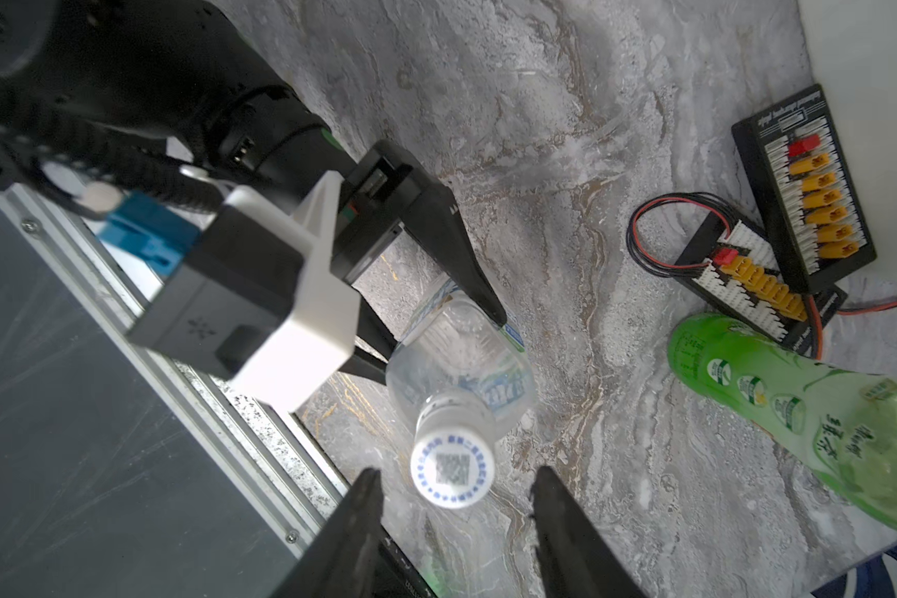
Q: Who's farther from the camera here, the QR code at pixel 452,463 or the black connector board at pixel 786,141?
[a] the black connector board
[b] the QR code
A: a
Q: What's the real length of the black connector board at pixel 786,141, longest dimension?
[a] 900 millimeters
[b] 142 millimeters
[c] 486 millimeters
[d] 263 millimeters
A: b
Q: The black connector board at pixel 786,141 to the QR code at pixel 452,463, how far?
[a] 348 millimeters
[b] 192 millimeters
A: a
